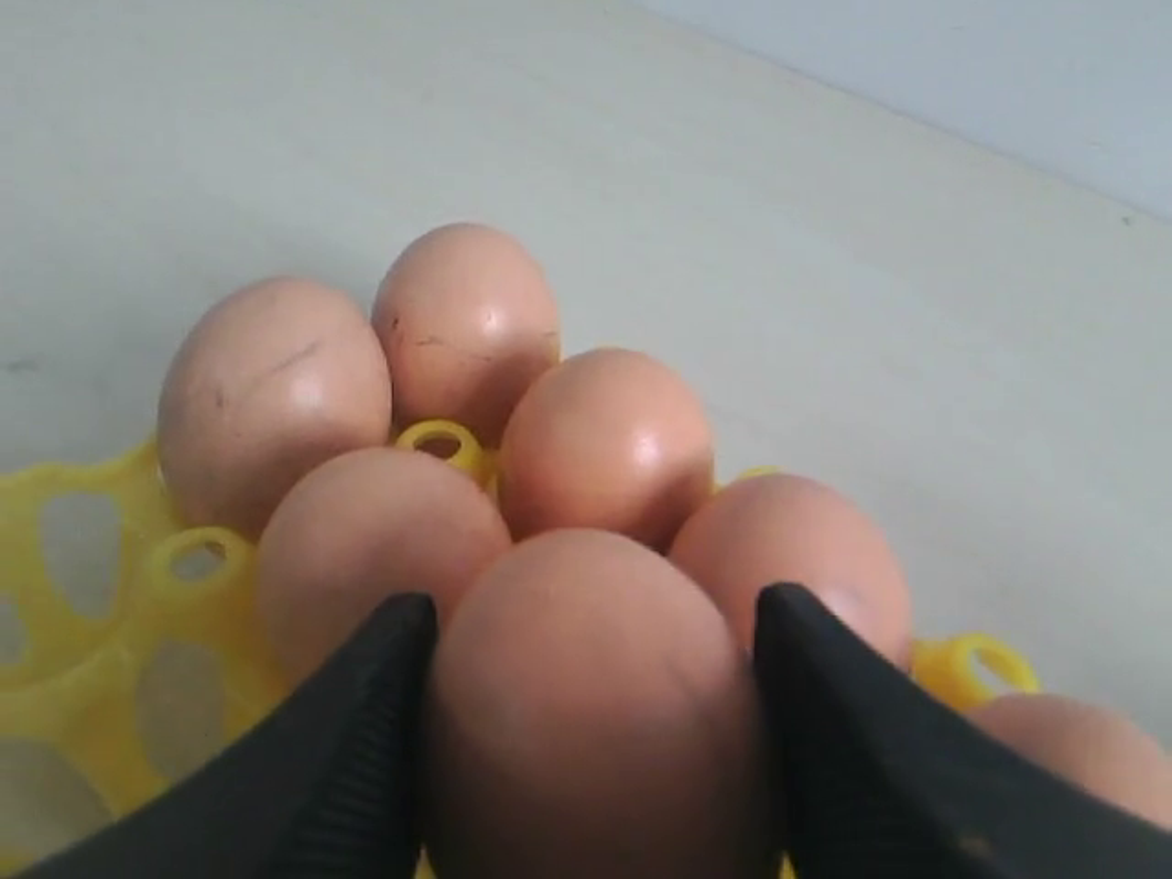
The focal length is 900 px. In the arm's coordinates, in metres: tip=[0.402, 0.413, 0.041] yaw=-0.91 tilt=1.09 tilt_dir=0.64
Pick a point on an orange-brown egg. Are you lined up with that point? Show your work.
Orange-brown egg: at (586, 716)
Going straight down, the gripper lands at: (594, 656)
Offset right in the image ≈ -0.003 m
Offset up in the image ≈ -0.020 m
Image right, in the arm's axes = (cos(yaw), sin(yaw)) = (cos(-0.91), sin(-0.91)) = (0.614, -0.790)
Image up, in the arm's axes = (-sin(yaw), cos(yaw)) = (0.790, 0.614)
Move = offset right * image right + offset up * image up = -0.003 * (0.614, -0.790) + (-0.020) * (0.790, 0.614) = (-0.018, -0.010) m
New position = tip + move = (0.402, 0.413) + (-0.018, -0.010) = (0.384, 0.403) m
Length of the move = sqrt((-0.018)^2 + (-0.010)^2) = 0.021 m
Lined up (within 0.02 m)? 0.021 >= 0.02, so no
